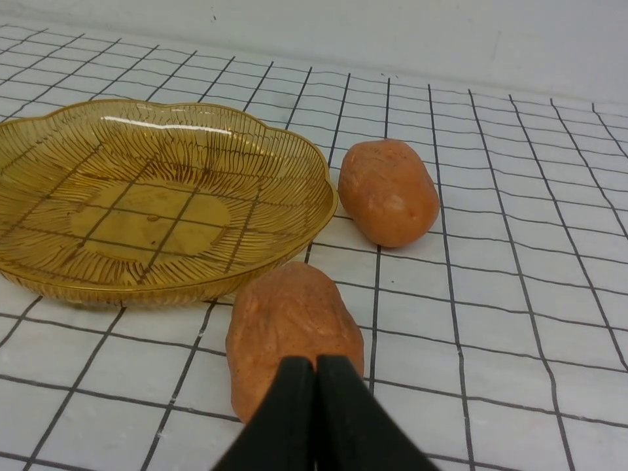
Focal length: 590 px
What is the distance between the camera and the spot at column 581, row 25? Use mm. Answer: Roughly 692 mm
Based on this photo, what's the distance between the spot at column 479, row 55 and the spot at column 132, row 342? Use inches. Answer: Roughly 22.7 in
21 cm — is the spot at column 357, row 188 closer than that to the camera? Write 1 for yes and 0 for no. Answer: 0
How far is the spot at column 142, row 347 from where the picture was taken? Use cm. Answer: Roughly 31.1 cm
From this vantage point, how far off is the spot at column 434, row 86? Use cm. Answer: Roughly 72.3 cm
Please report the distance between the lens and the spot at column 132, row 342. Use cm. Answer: Roughly 31.4 cm
